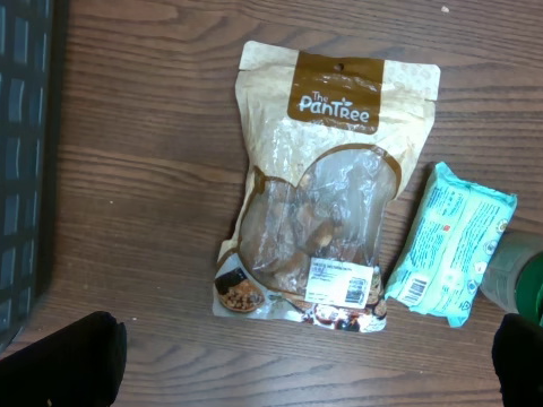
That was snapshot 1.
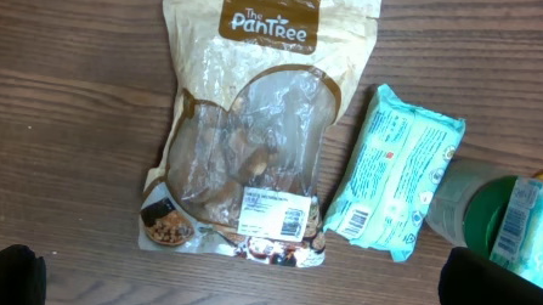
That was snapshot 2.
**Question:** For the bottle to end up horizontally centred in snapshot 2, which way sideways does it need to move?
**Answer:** Left

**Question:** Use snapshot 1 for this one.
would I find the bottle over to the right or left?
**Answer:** Right

